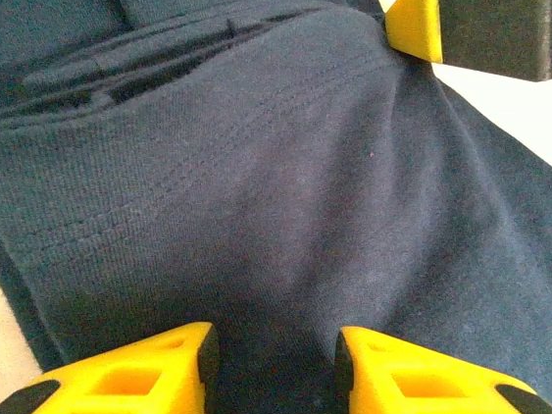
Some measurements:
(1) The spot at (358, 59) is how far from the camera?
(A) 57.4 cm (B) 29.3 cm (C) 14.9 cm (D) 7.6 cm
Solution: (C) 14.9 cm
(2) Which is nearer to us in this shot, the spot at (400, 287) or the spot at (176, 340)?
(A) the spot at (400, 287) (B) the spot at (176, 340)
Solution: (B) the spot at (176, 340)
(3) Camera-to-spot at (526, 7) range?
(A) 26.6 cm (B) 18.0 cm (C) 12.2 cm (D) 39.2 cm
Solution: (C) 12.2 cm
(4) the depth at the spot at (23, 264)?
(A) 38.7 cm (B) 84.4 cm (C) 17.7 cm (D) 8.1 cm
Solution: (D) 8.1 cm
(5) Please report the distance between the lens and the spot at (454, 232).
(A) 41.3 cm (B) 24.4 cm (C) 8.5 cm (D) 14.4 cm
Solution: (D) 14.4 cm
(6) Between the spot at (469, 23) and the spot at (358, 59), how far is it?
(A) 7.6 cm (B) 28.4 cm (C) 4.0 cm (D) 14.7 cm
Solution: (C) 4.0 cm
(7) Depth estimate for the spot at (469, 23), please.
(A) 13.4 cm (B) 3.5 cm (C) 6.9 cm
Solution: (A) 13.4 cm
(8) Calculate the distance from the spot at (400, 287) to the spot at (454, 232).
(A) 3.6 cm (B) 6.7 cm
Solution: (A) 3.6 cm
